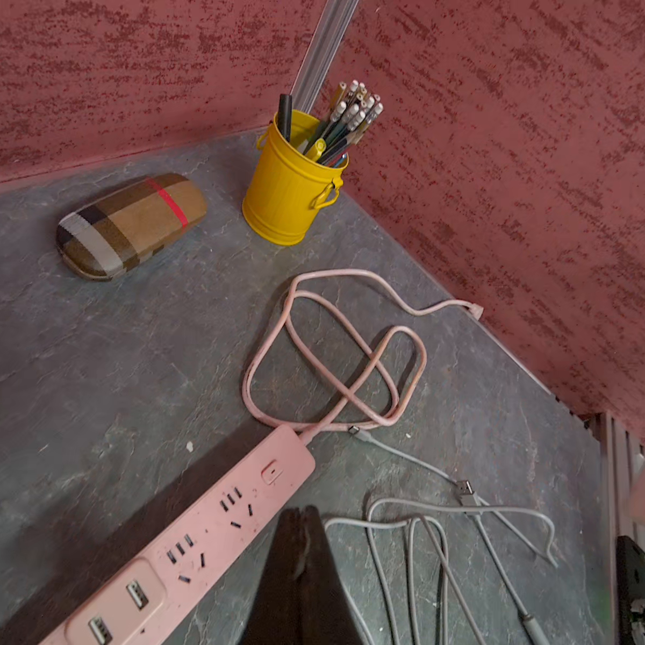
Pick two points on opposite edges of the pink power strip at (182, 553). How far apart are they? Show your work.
True size ≈ 4.4 cm
Edges: (162, 532), (212, 586)
Apparent size = √((212 - 162)² + (586 - 532)²) = 74 px
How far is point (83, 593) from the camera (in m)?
0.22
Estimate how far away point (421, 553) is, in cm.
33.1
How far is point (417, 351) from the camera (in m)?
0.48
